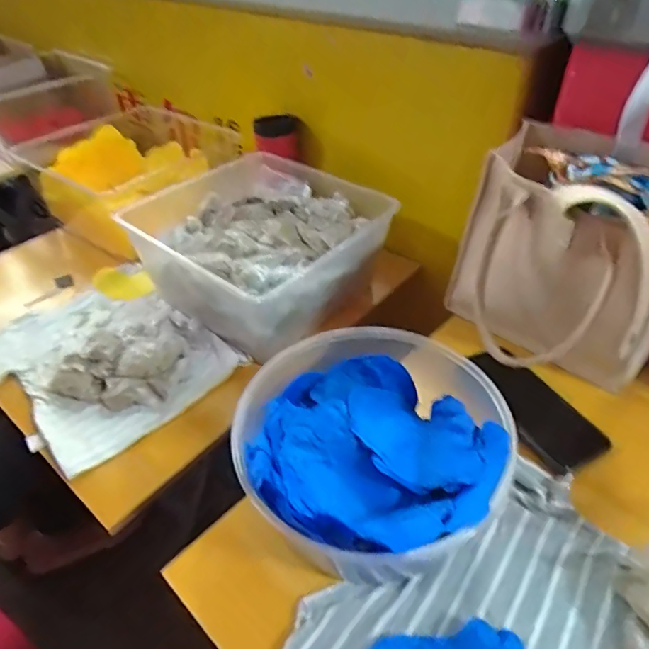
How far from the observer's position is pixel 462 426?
1.481 ft

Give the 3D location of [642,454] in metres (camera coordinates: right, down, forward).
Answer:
(0.319, 0.130, 0.493)

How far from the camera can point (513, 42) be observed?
1.918ft

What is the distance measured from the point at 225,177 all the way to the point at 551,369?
0.558m

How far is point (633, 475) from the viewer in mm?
474

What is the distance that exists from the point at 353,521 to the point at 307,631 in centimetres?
8.6

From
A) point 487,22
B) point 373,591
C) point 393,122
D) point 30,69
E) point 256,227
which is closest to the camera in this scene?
point 373,591

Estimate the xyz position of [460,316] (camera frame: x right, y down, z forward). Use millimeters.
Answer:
(189, -11, 683)

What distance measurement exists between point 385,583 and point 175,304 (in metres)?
0.503

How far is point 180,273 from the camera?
2.234 feet

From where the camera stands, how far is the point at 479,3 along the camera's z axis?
575 mm

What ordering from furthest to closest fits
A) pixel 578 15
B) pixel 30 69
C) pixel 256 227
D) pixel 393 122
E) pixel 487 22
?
pixel 30 69, pixel 393 122, pixel 256 227, pixel 487 22, pixel 578 15

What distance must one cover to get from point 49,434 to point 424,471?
0.429 m

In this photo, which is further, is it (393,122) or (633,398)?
(393,122)

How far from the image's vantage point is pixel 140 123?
1.086 metres

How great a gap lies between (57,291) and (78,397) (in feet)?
0.926

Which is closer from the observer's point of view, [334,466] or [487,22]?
[334,466]

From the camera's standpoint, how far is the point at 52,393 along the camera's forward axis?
62.6 centimetres

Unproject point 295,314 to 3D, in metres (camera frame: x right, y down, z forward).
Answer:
(-0.036, -0.013, 0.622)

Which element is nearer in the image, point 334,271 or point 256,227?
point 334,271

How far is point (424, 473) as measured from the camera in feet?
1.399

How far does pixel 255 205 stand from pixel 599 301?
0.546m

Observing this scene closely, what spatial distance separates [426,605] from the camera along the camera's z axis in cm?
39.2
